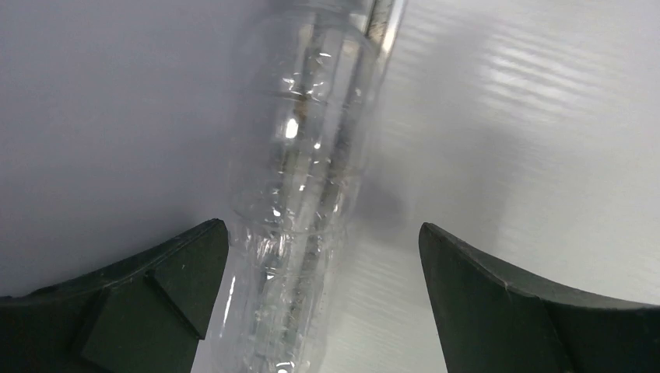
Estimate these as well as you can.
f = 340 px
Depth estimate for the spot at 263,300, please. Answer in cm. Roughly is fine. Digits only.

21

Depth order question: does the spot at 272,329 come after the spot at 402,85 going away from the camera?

Yes

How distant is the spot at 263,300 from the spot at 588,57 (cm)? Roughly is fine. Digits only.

20

